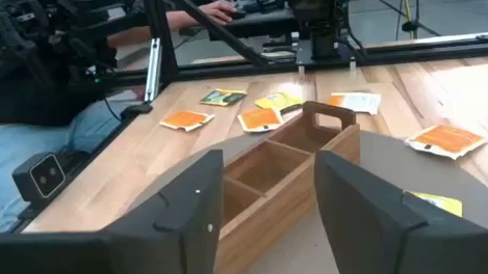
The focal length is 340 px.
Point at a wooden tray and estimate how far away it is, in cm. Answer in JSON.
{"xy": [277, 187], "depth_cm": 30.0}
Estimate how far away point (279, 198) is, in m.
0.298
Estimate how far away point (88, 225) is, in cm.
36.5
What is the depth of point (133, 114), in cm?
64.6
